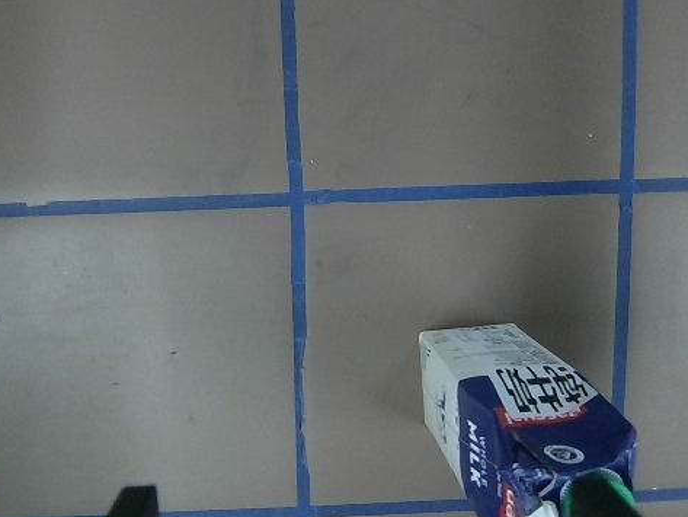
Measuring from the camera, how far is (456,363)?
42.1cm

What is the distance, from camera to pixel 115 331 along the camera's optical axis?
0.484 m

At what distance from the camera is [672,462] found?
0.531m

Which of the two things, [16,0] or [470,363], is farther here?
[16,0]

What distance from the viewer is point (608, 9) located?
47.4 cm

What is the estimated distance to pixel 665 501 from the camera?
1.759ft

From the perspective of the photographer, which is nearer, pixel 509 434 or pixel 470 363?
pixel 509 434

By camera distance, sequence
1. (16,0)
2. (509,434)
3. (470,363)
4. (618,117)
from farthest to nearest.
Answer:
(618,117)
(16,0)
(470,363)
(509,434)

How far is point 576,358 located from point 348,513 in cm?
20.8

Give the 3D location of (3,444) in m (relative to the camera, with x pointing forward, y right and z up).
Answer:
(0.491, -0.253, -0.138)

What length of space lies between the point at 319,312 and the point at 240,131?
141 millimetres

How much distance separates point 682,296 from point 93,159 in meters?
0.437

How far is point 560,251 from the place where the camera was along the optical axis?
19.65 inches

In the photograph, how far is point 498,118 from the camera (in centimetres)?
48.0

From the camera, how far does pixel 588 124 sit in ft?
1.594

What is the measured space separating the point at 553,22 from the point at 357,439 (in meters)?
0.329

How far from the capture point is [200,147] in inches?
18.43

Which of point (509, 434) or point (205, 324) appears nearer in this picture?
point (509, 434)

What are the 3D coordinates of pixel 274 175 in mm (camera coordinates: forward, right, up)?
(475, -49, 59)

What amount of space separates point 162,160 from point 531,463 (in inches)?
12.11

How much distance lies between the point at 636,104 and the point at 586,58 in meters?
0.048

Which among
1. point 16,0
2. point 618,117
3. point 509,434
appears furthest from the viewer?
point 618,117

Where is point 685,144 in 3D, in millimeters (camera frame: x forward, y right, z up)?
(493, 243, 81)
